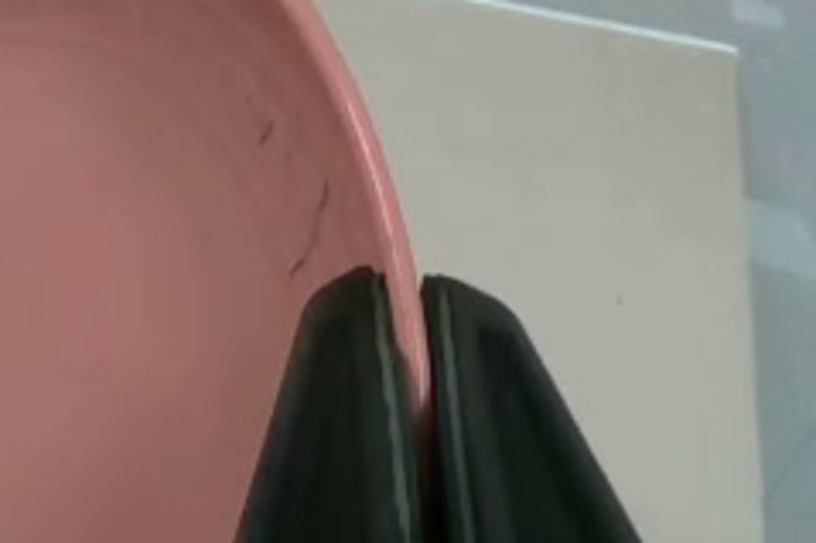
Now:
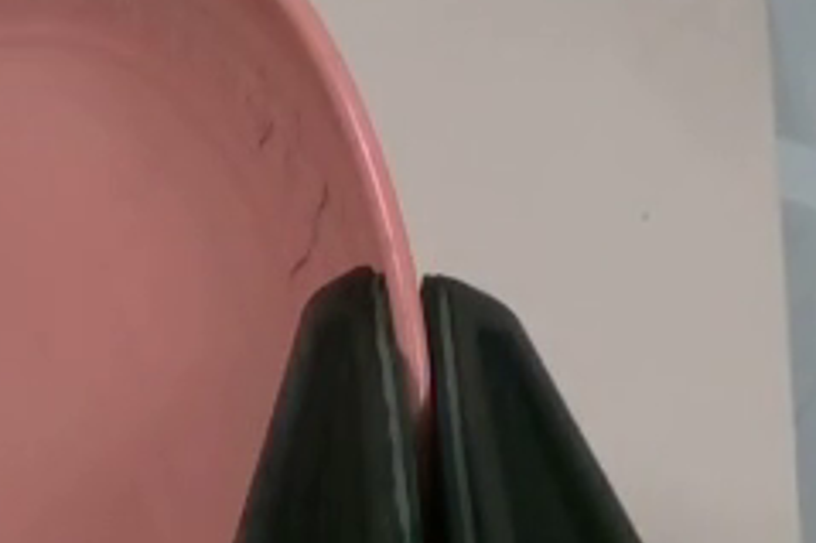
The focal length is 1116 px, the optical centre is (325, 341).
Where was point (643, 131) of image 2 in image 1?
[619, 216]
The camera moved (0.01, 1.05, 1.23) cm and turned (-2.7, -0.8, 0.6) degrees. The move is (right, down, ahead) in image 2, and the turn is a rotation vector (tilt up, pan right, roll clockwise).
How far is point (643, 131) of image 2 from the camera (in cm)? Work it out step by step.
Match in image 1: (619, 216)
Lens distortion: small
Corrected for the turn = (619, 216) rotated by (2.7, 0.8, -0.6) degrees = (636, 159)
Parallax in y = 159 - 131 = 28 px
Pixels from centre = 159 - 341 = -182 px
Depth = (focal length * move down - pixels from centre * move ahead) / parallax = (1116 * 1.05 - (-182) * 1.23) / 28 = (1171.8 - (-223.86)) / 28 = 1395.66 / 28 = 49.8 cm
